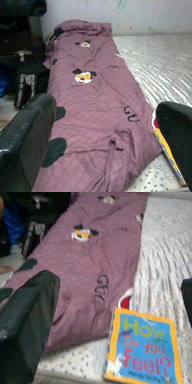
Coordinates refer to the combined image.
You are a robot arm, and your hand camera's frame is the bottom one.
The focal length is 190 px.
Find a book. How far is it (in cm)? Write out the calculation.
Pixel: (142, 352)
Endpoints: (108, 343), (179, 355)
Size in pixels = √((179 − 108)² + (355 − 343)²) = 72 px
True size ≈ 16.6 cm
Depth = focal length × true size ÷ size in pixels = 190 × 16.6 ÷ 72 = 43.8 cm
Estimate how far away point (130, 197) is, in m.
1.238
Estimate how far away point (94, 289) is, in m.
0.573
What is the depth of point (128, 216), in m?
1.010
